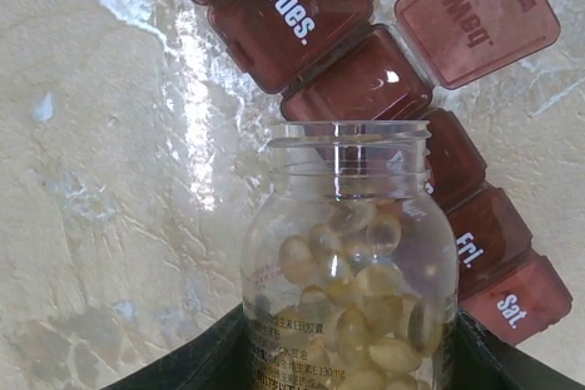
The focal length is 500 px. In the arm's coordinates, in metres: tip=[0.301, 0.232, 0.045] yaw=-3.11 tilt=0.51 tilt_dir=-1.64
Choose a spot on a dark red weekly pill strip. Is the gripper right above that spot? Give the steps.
Dark red weekly pill strip: at (291, 5)
Where the gripper would land: (352, 310)
Offset right in the image ≈ -0.014 m
Offset up in the image ≈ 0.084 m
Image right, in the arm's axes = (cos(yaw), sin(yaw)) = (cos(-3.11), sin(-3.11)) = (-1.000, -0.032)
Image up, in the arm's axes = (-sin(yaw), cos(yaw)) = (0.032, -1.000)
Move = offset right × image right + offset up × image up = -0.014 × (-1.000, -0.032) + 0.084 × (0.032, -1.000) = (0.017, -0.084) m
Target = tip + move = (0.301, 0.232) + (0.017, -0.084) = (0.318, 0.148) m
Distance to move = √(0.017² + (-0.084)²) = 0.086 m
Lined up (within 0.02 m)? 0.086 ≥ 0.02, so no
